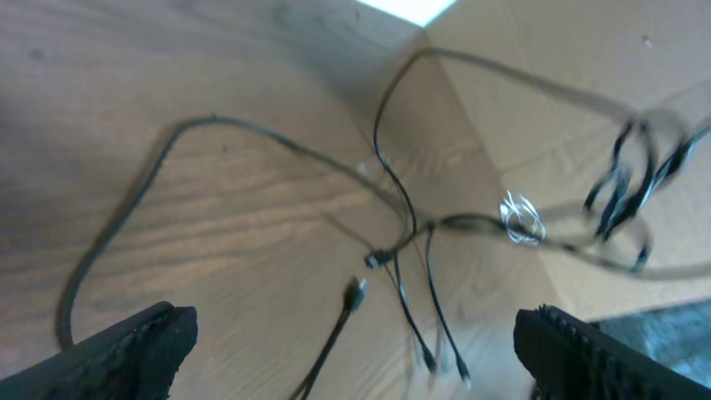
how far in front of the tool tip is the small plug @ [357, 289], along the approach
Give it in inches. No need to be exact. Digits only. 9
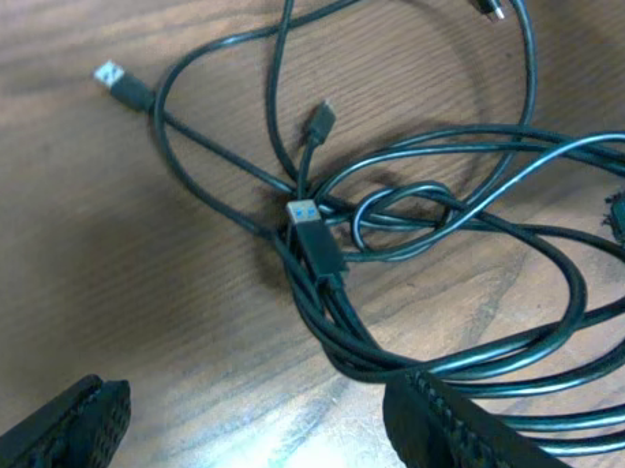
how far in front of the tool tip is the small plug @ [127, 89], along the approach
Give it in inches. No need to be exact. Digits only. 6
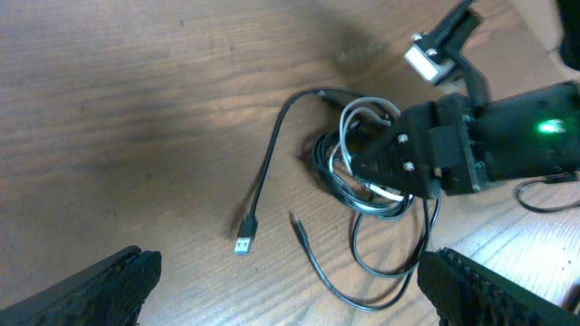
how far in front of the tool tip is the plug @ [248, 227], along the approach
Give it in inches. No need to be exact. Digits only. 5
